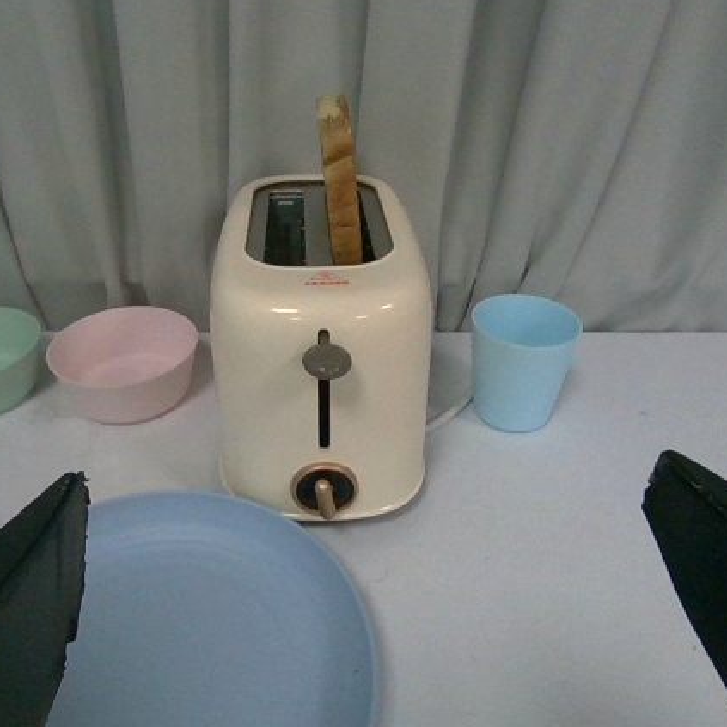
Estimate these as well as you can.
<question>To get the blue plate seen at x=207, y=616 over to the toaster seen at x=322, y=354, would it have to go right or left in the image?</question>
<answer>right</answer>
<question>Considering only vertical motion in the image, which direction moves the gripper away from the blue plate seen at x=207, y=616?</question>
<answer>up</answer>
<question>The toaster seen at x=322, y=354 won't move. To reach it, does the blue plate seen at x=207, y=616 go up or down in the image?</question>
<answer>up</answer>
